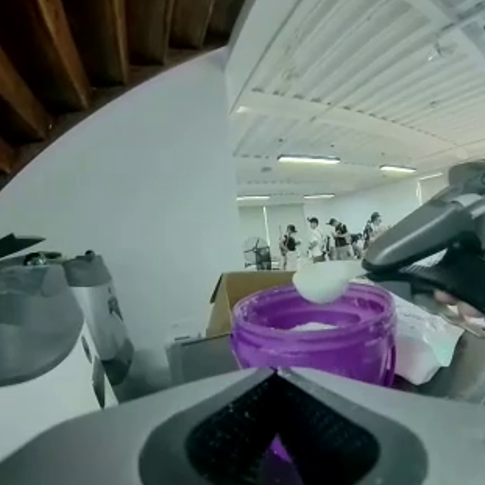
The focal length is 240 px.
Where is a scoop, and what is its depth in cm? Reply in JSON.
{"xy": [323, 284], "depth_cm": 17.0}
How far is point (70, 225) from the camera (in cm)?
105.4
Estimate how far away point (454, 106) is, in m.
2.330
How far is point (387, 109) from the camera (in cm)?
258.8
